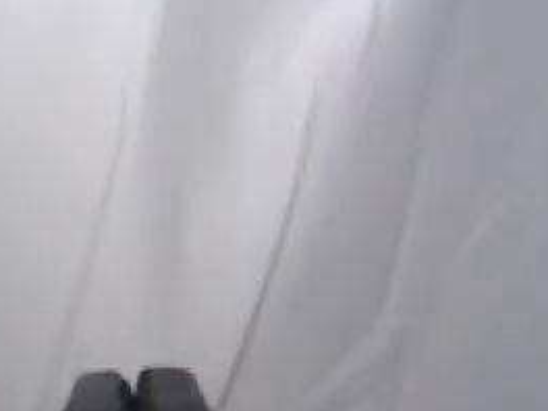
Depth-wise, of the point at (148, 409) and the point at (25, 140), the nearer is the point at (148, 409).
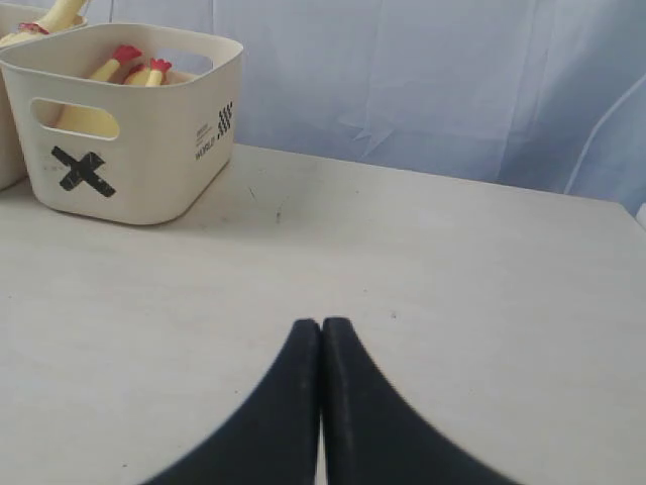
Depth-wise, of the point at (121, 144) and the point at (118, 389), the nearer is the point at (118, 389).
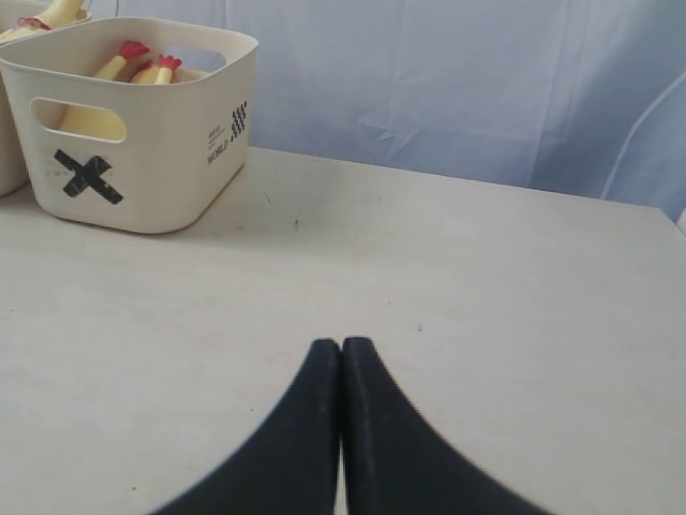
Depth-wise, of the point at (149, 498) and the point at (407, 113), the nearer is the point at (149, 498).
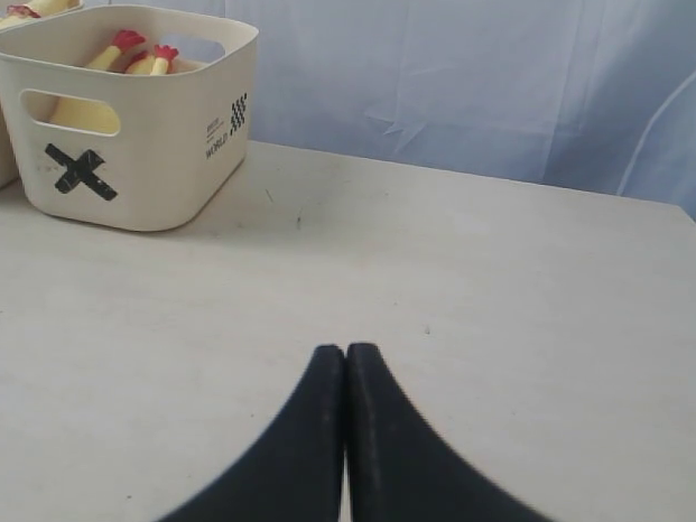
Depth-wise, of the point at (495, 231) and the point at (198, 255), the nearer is the point at (198, 255).
